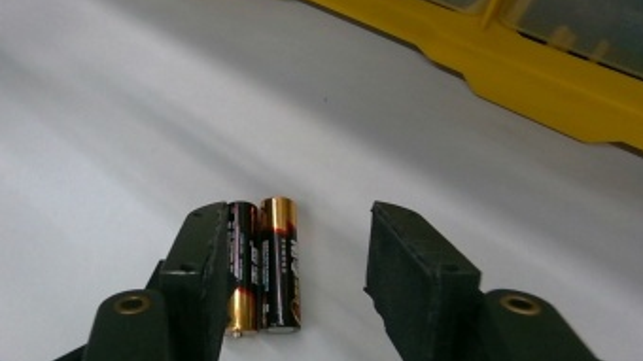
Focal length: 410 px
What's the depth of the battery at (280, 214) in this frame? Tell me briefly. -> Its depth is about 6.3 inches.
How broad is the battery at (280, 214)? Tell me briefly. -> Around 0.5 inches across.
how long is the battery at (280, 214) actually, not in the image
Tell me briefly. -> 2.0 inches or so.
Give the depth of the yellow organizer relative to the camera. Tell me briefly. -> About 6.4 inches.
